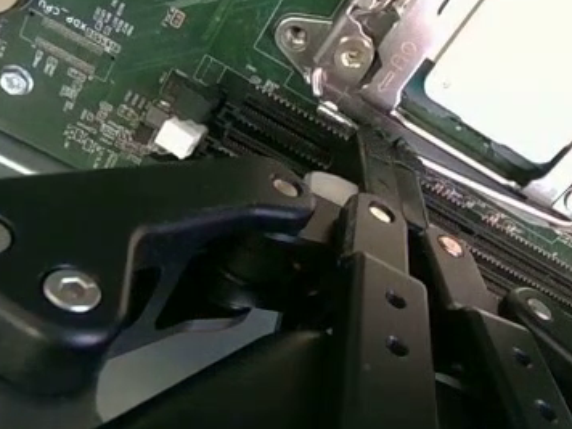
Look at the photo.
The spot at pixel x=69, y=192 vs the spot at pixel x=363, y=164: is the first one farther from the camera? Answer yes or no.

no

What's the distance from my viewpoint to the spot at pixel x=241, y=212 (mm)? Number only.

100

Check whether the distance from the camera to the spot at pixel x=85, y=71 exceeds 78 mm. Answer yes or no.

yes

